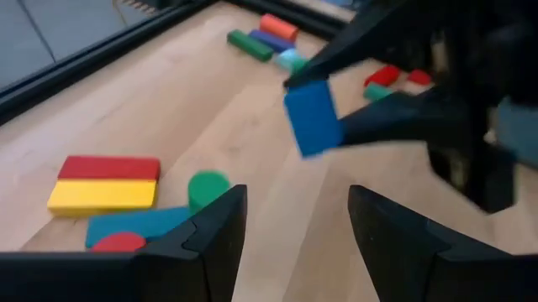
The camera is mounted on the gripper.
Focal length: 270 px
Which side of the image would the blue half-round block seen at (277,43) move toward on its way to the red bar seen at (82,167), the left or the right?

Left

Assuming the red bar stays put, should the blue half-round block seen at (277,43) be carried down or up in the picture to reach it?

Down

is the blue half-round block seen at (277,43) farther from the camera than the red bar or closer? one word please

Farther

